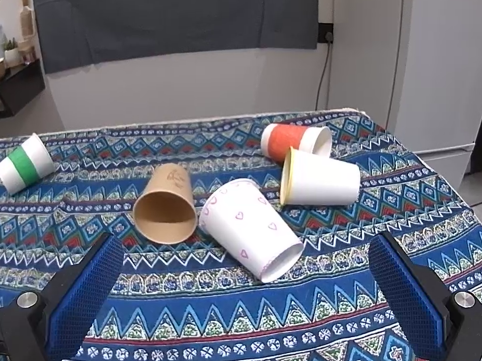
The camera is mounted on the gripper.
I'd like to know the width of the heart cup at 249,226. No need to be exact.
I'd say 6 cm.

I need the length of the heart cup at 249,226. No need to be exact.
11 cm, roughly.

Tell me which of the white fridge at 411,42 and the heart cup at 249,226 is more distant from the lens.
the white fridge

